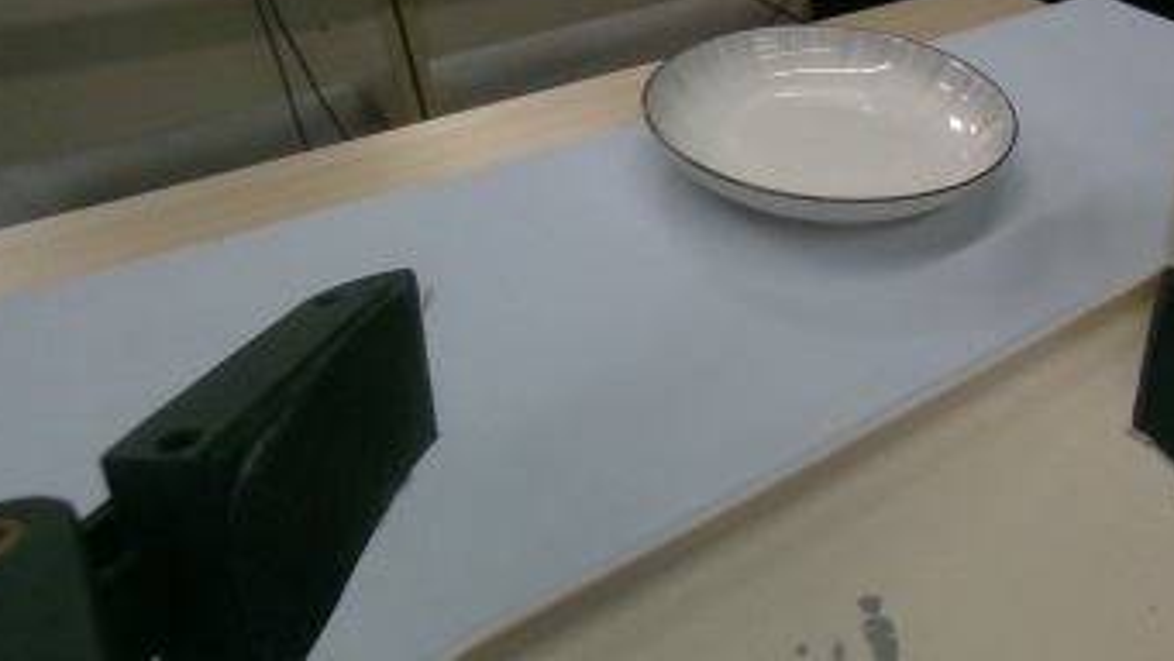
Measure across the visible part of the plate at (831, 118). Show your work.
Physical size ≈ 17.4 cm
Edges: (648, 123), (1017, 123)
Size in the image = 1017 - 648 = 369 px
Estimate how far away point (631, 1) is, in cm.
161.5
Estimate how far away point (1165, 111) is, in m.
0.424
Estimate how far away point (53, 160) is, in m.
1.180
